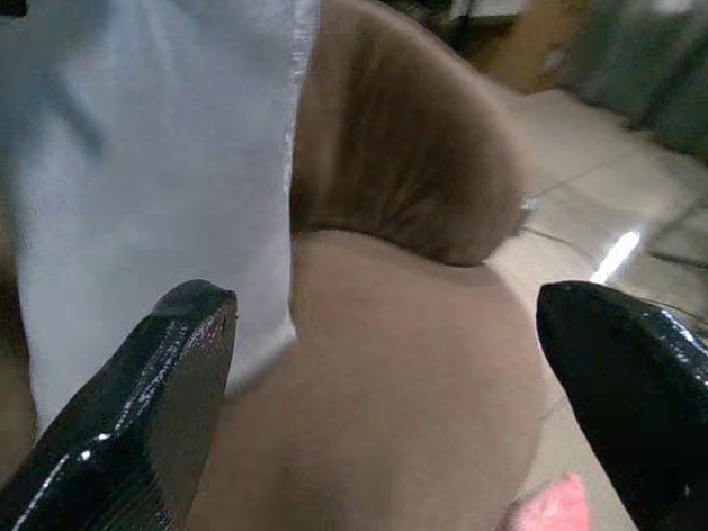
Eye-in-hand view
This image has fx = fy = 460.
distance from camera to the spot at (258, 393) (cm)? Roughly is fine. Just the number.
48
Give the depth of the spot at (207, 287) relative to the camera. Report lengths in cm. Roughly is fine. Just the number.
9
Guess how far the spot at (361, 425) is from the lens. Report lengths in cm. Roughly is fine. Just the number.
47
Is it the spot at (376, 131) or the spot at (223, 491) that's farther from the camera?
spot at (376, 131)
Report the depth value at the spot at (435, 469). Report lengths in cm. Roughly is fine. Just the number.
46
